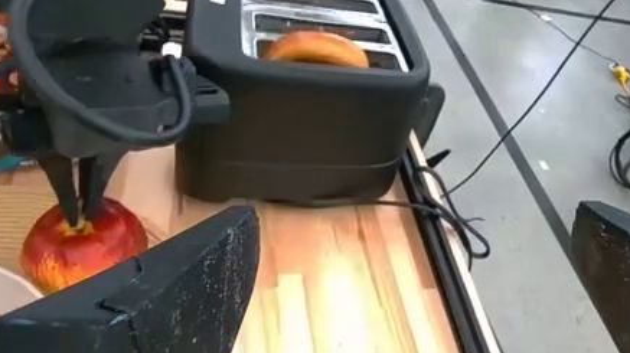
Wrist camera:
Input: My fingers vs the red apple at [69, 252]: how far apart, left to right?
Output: left: 217 mm
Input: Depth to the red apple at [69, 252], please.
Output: around 311 mm
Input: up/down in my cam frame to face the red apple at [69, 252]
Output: down
